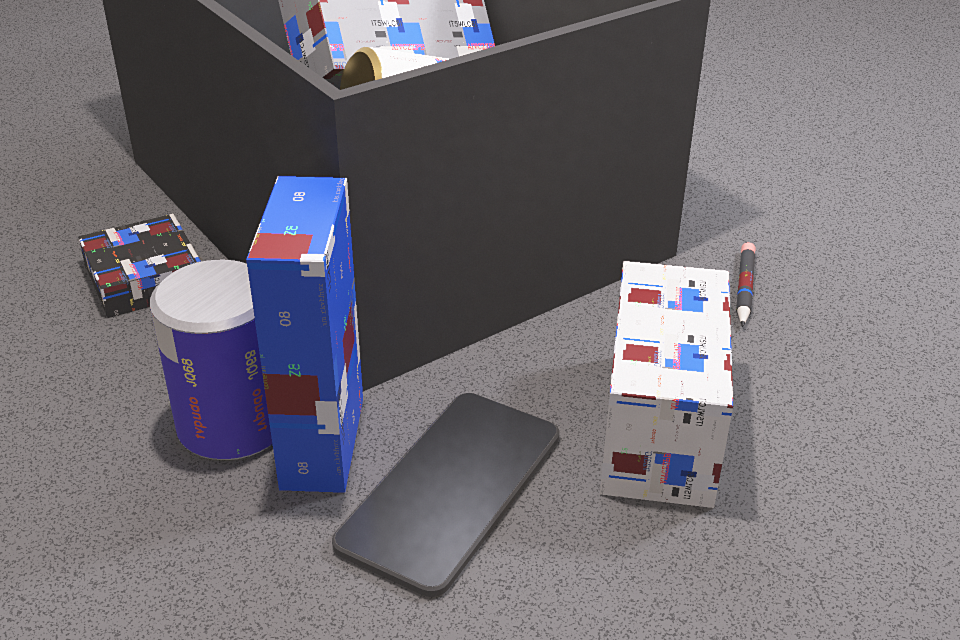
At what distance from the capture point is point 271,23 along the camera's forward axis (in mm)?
1027

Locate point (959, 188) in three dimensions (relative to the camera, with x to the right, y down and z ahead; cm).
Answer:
(42.9, -11.8, 99.7)

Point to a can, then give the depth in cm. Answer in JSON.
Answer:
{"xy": [212, 359], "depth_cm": 65.9}

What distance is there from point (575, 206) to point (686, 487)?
9.06 inches

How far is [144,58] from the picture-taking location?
0.894 meters

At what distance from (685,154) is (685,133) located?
19mm

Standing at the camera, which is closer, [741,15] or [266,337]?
[266,337]

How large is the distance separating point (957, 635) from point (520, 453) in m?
0.270

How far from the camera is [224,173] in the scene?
0.832 m

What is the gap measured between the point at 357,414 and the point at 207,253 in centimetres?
24.9

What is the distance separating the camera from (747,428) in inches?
29.17

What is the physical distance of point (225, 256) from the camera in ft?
2.954

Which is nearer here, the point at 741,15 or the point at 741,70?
the point at 741,70

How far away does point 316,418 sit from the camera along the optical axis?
65.4 cm

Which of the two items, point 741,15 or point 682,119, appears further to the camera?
point 741,15

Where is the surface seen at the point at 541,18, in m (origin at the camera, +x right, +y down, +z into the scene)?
(0.051, -0.251, 0.929)

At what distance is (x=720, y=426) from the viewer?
643 millimetres

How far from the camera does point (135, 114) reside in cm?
97.0
